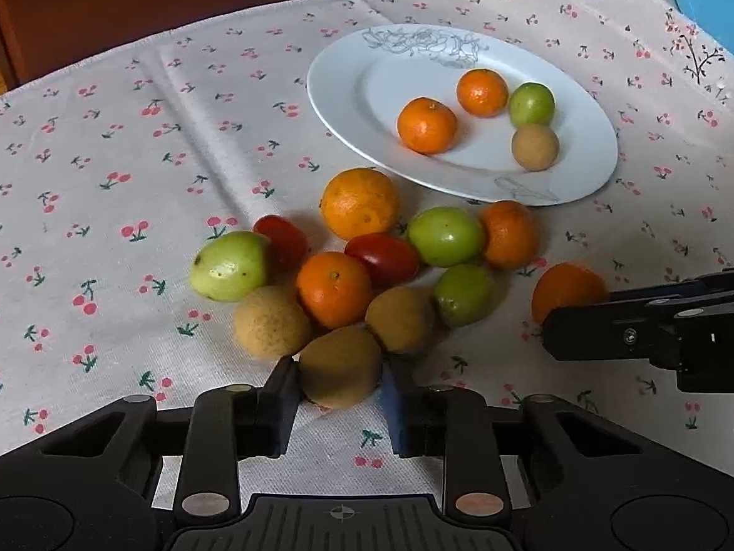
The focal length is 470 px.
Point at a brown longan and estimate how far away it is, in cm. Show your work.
Location: (339, 366)
Endpoints: (330, 332), (353, 406)
Size in pixels = √((353 − 330)² + (406 − 332)²) = 77 px
Real size ≈ 2.6 cm
Distance from the camera = focal length × real size / size in pixels = 470 × 2.6 / 77 = 15.9 cm
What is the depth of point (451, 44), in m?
0.33
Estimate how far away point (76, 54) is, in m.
0.30
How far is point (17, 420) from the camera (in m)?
0.15
